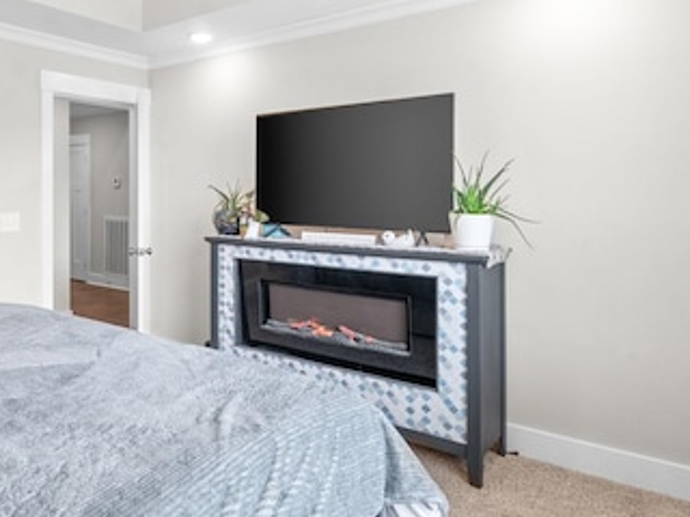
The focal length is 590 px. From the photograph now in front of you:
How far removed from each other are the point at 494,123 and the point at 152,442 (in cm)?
243

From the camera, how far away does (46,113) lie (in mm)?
3462

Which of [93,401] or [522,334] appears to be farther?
[522,334]

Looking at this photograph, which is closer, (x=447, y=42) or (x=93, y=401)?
(x=93, y=401)

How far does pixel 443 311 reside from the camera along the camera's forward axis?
9.56 feet

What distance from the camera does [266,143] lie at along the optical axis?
359cm

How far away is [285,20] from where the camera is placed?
3403 millimetres

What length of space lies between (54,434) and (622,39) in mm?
2770

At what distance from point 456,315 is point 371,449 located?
1.33 meters

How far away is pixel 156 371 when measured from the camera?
167 cm

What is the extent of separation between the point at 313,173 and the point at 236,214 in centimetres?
55

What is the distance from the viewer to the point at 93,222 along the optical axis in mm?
7546

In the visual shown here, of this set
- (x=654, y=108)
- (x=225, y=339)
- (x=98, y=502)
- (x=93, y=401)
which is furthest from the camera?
(x=225, y=339)

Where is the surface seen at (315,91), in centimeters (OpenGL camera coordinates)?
(-19, 102, -356)

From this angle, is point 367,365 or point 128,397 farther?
point 367,365

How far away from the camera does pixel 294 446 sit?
140cm

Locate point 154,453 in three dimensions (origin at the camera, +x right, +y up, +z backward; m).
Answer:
(-0.39, -0.39, -1.20)

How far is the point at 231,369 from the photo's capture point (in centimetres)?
175

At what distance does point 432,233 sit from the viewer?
10.5 ft

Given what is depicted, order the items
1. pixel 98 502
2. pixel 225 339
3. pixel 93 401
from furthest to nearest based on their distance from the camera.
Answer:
pixel 225 339, pixel 93 401, pixel 98 502

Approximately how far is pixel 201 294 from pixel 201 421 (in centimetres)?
288

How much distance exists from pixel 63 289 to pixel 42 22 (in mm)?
3271

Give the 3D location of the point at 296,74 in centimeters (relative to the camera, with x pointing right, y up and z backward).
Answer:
(-31, 116, -362)
